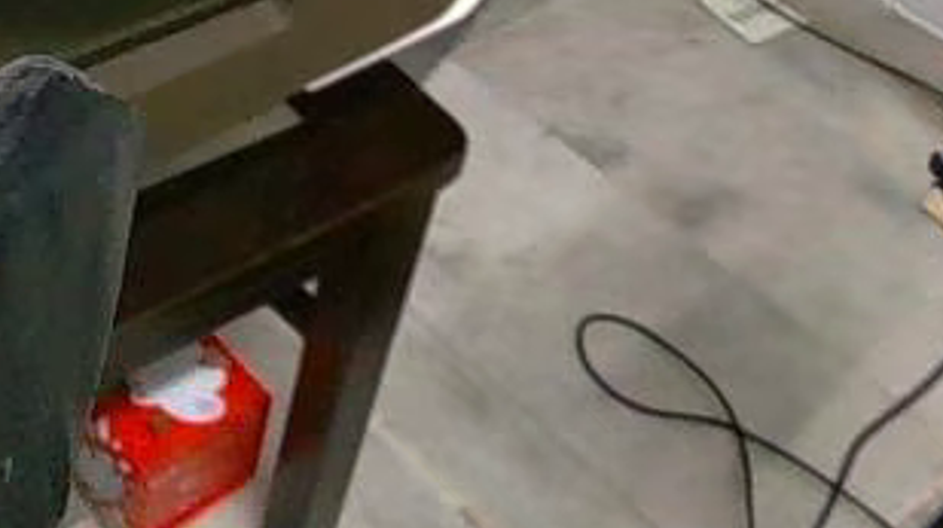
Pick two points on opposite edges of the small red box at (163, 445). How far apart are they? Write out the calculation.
True span ≈ 14.6 cm
Endpoints: (85, 497), (258, 382)
Span in the image = √((258 - 85)² + (497 - 382)²) = 208 px
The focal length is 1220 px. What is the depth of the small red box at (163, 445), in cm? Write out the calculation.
Distance = focal length × true span / span in the image = 1220 × 14.6 / 208 = 85.6 cm
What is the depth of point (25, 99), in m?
0.085
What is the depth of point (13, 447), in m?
0.074
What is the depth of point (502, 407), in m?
1.015
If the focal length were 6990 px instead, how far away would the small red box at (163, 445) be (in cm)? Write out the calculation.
Distance = focal length × true span / span in the image = 6990 × 14.6 / 208 = 490.6 cm
